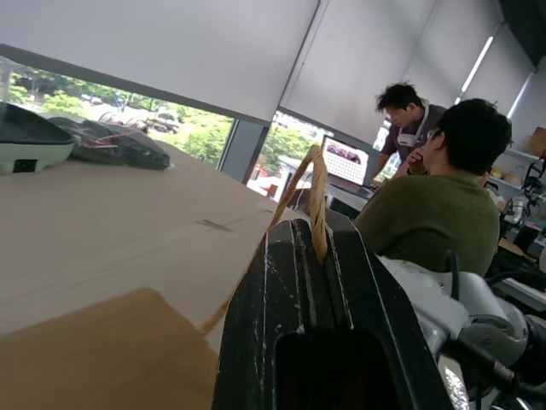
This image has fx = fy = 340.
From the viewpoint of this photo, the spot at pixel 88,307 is 27.8 cm away.
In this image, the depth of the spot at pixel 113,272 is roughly 33.2 cm.
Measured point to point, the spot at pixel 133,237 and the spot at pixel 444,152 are 91.4 cm apart.
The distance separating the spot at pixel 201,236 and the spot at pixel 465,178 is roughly 79.7 cm.
